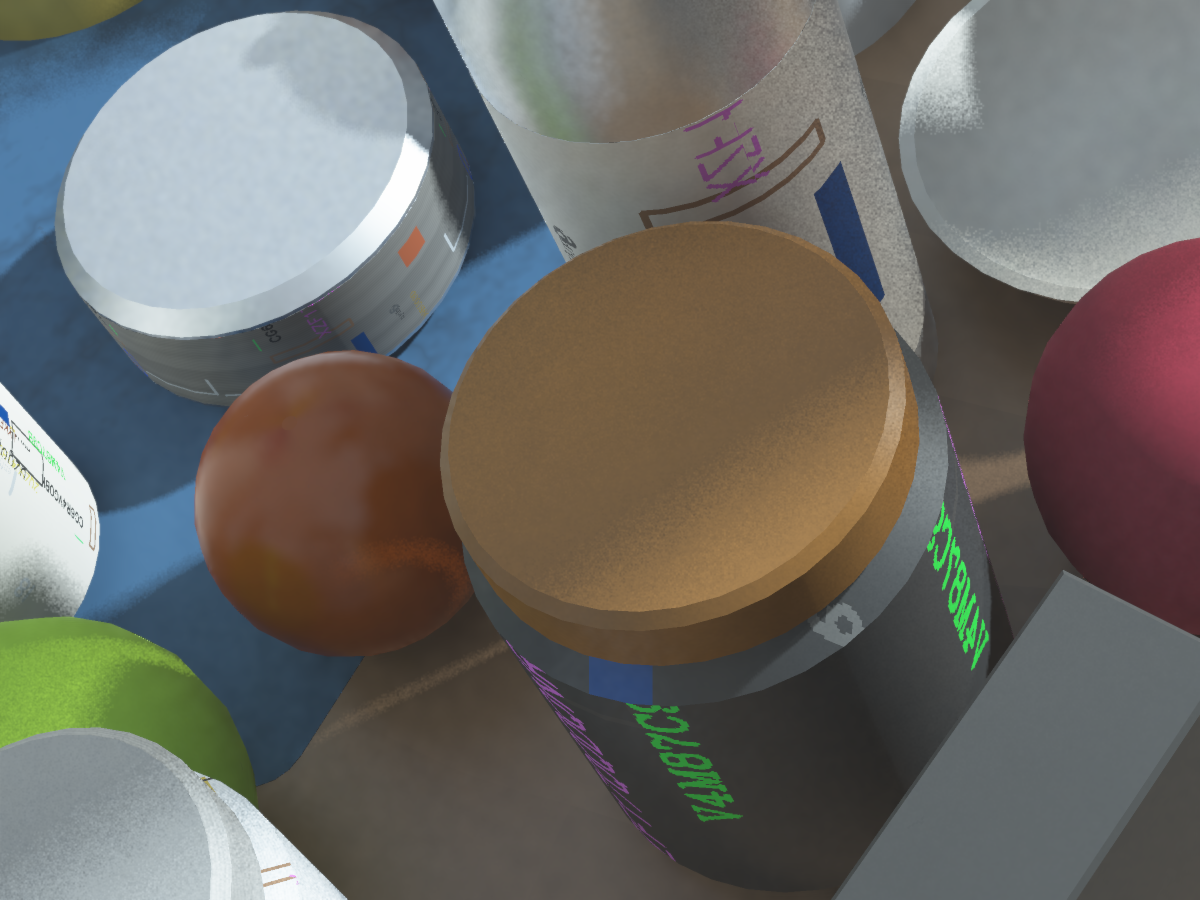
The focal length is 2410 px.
the can @ (265, 203) minus the jar @ (725, 542) depth = 15 cm
range to the ball @ (333, 505) = 42 cm
the spot at (76, 608) depth (from camera) = 48 cm
real distance the ball @ (333, 505) to the spot at (39, 386) = 13 cm
the spot at (506, 411) depth (from camera) = 36 cm
